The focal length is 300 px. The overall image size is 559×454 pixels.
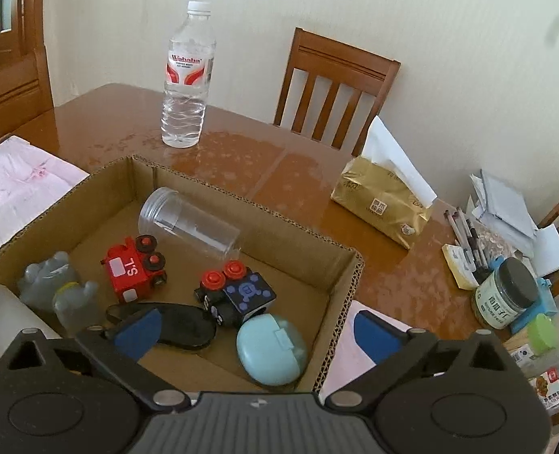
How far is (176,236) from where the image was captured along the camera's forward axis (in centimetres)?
25.0

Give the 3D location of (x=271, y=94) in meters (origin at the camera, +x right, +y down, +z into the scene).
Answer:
(-0.026, -0.537, 1.136)

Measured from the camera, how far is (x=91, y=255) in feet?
0.81

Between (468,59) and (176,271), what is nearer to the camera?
(176,271)

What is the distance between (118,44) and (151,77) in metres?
0.28

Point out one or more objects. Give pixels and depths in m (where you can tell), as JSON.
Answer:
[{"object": "blue-topped toy car", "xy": [238, 293], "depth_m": 0.228}, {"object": "pale blue case", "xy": [270, 348], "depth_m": 0.206}, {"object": "red toy engine", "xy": [131, 273], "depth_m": 0.215}, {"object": "cardboard box", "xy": [343, 283]}, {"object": "clear jar", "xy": [191, 222]}]

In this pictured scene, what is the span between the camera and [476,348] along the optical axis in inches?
2.73

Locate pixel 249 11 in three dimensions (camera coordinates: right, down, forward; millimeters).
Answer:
(-97, -828, 930)

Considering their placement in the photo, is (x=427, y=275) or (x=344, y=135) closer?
(x=427, y=275)

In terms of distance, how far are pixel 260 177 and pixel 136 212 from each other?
18.1 cm

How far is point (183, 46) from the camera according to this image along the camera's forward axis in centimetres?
32.4

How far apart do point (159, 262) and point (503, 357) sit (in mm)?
234

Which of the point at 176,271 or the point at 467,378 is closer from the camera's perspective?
the point at 467,378

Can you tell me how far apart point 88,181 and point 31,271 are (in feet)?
0.34

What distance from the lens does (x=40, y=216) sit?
0.19 m

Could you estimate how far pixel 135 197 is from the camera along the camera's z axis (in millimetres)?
309

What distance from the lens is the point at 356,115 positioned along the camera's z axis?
3.384 ft

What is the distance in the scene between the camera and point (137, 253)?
23.2cm
